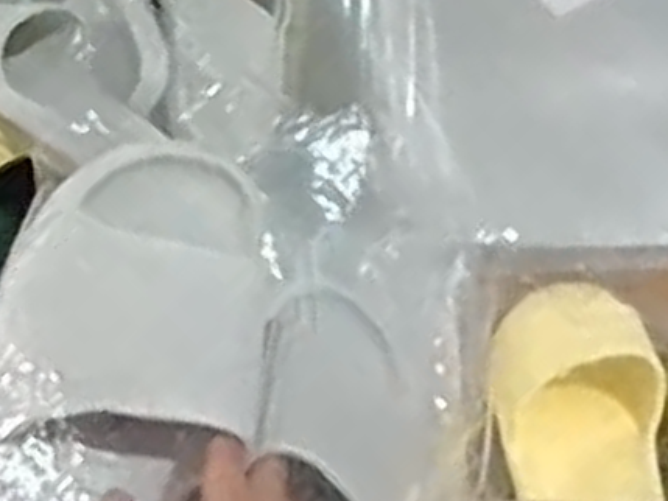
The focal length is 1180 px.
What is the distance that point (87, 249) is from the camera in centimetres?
54.9

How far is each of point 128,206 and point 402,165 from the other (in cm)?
29.5

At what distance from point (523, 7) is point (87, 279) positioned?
50.4cm

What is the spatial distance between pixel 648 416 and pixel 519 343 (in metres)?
0.092

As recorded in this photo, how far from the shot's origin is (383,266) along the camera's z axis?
2.557 feet

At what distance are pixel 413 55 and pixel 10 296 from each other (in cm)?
45.0

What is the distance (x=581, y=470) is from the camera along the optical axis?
0.727m

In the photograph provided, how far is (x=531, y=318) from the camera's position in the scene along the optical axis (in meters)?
0.783

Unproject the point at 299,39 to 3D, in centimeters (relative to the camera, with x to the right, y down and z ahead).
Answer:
(-2.7, -16.6, 91.8)

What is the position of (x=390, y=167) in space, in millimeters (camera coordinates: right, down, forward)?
(39, -58, 811)

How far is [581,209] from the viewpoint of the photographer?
837 millimetres

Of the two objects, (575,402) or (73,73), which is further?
(73,73)

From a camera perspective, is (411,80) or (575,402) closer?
(575,402)

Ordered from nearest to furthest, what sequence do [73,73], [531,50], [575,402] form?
[575,402] < [73,73] < [531,50]

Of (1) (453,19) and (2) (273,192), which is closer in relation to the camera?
(2) (273,192)

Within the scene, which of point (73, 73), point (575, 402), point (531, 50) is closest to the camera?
point (575, 402)

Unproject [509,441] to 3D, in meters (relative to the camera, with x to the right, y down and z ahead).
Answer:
(0.107, 0.116, 0.727)

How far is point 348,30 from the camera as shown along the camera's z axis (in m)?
0.909

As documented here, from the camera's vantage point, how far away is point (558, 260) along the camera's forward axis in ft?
2.706

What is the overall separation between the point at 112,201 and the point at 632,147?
44.7 centimetres

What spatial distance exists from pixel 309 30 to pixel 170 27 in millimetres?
117

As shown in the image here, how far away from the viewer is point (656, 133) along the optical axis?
86.7 centimetres

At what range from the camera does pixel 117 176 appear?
1.838 ft
